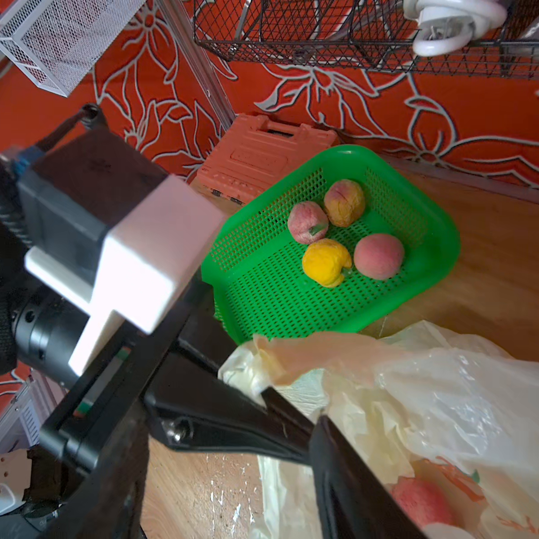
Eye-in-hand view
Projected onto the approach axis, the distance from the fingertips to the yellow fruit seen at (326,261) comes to 13.5 in.
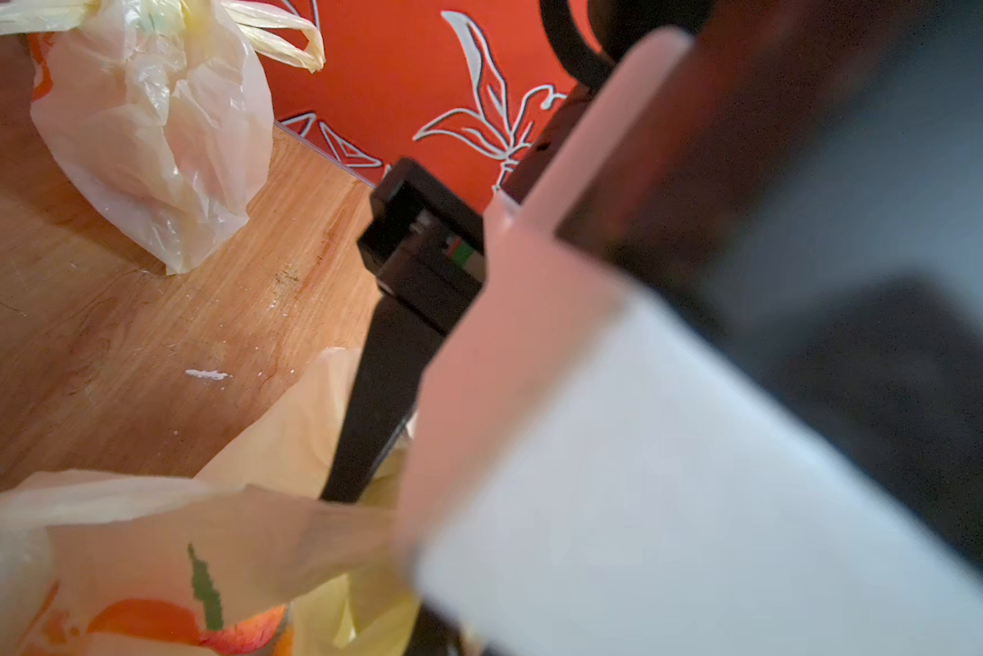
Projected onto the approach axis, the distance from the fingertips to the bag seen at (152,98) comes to 10.0 in.
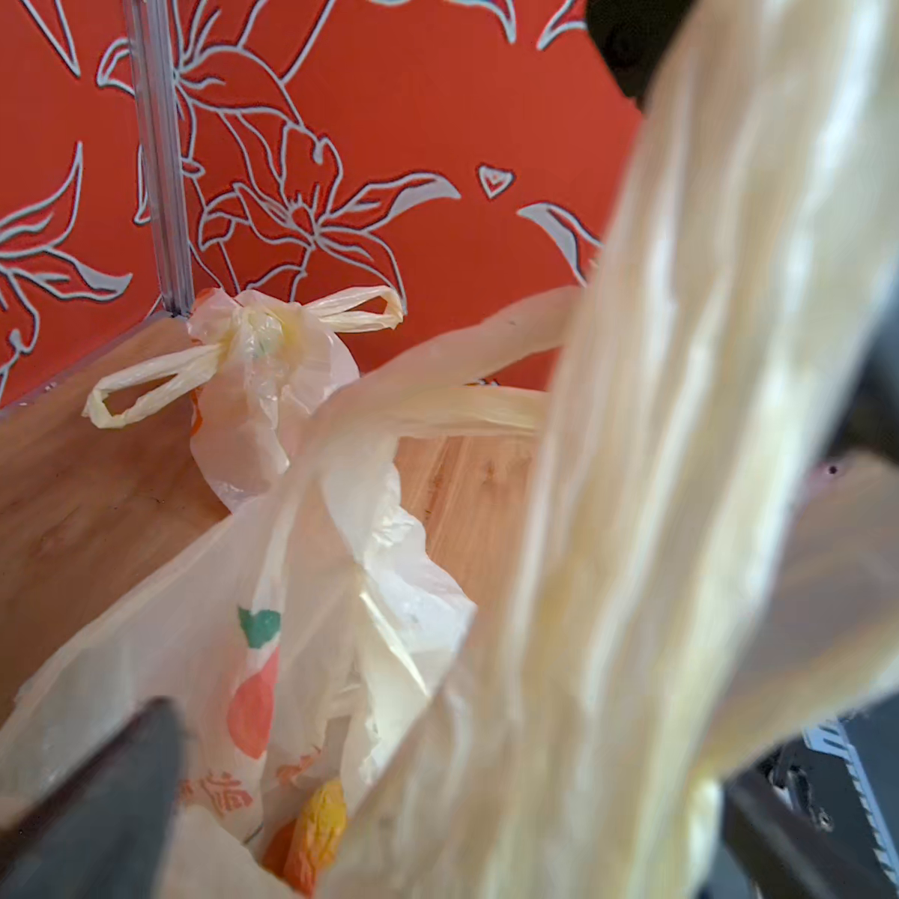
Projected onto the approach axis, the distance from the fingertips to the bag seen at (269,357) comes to 13.2 in.
